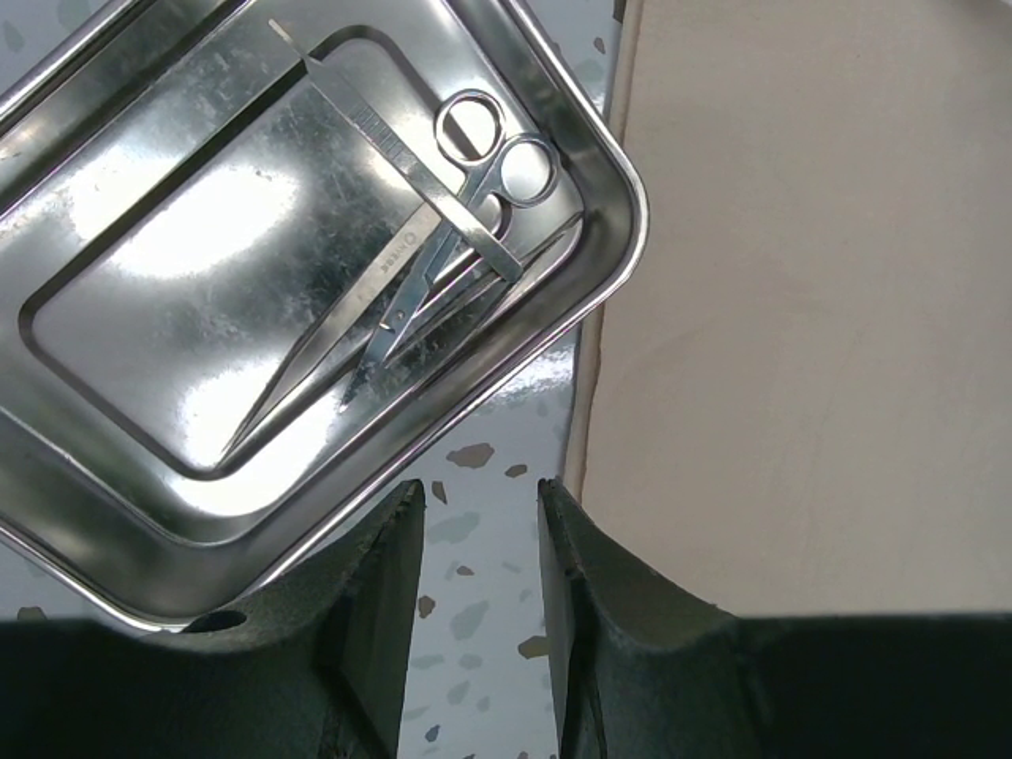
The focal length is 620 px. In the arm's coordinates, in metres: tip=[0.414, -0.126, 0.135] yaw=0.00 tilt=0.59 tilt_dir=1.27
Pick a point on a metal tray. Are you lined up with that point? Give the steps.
Metal tray: pixel (630, 222)
Going straight down, the gripper lands at: (436, 366)
Error right in the image ~ 0.066 m
Error up in the image ~ 0.060 m
Image right, in the arm's axes = (cos(yaw), sin(yaw)) = (cos(0.00), sin(0.00)) = (1.000, 0.000)
Image up, in the arm's axes = (-sin(yaw), cos(yaw)) = (0.000, 1.000)
Move = error right * image right + error up * image up = 0.066 * (1.000, 0.000) + 0.060 * (0.000, 1.000) = (0.066, 0.060) m
Goal = tip + move = (0.414, -0.126) + (0.066, 0.060) = (0.480, -0.066) m
Length of the move = sqrt(0.066**2 + 0.060**2) = 0.089 m
Lined up (within 0.02 m)? 0.089 >= 0.02, so no
